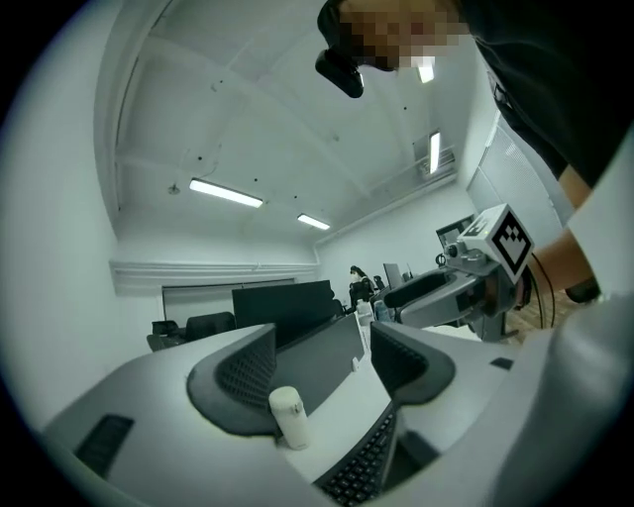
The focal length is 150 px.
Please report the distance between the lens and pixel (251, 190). 2.789 meters
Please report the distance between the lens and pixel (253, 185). 2.694 meters
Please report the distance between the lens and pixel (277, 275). 4.099 meters
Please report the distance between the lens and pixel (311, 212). 4.230 meters
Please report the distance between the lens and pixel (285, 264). 3.876 meters
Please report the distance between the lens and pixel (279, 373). 0.325 meters
